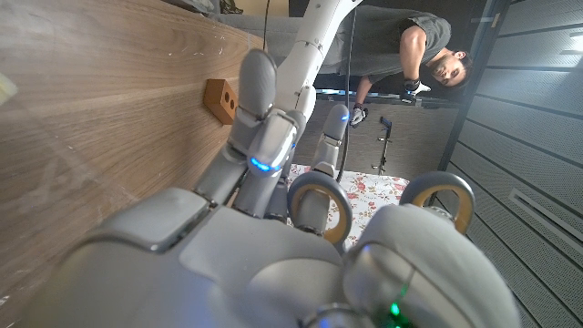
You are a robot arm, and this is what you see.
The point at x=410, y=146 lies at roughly 2.07 m from the camera.
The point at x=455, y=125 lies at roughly 1.94 m from the camera.
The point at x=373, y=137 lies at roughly 2.07 m from the camera.
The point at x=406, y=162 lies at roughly 2.14 m from the camera.
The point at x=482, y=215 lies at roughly 1.57 m from the camera.
